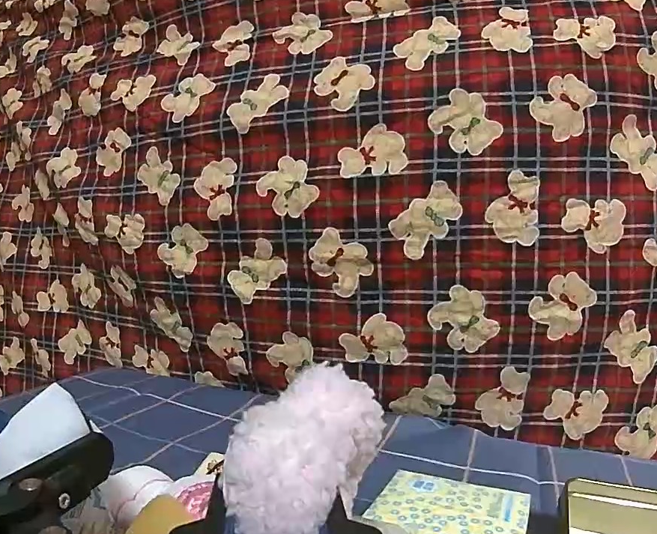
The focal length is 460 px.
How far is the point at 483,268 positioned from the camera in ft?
1.52

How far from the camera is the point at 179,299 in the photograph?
0.59 metres

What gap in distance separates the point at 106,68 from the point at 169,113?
181 mm

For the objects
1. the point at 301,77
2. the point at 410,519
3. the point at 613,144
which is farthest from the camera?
the point at 301,77

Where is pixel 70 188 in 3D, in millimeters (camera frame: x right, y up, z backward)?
(-394, 142, -636)

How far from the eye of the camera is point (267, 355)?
554mm

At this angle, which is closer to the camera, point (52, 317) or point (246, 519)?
point (246, 519)

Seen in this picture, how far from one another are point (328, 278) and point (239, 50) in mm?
327

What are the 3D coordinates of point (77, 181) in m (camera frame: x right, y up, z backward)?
(-0.378, 0.150, -0.632)

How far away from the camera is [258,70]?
0.54 m

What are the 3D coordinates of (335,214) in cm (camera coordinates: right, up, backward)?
(0.8, 5.8, -50.4)

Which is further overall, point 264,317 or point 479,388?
point 264,317

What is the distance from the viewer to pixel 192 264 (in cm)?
57.2

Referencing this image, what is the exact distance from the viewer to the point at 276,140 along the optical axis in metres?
0.52

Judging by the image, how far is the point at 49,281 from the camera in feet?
2.36

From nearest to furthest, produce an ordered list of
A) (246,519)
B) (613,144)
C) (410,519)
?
(246,519) < (410,519) < (613,144)

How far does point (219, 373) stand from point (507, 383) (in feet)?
1.20

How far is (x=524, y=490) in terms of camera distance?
0.35 metres

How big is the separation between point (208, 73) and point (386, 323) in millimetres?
396

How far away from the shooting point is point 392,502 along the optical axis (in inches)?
9.02

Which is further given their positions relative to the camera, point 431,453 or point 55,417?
point 431,453

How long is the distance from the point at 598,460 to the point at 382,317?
0.949ft

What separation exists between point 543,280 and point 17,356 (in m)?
0.89
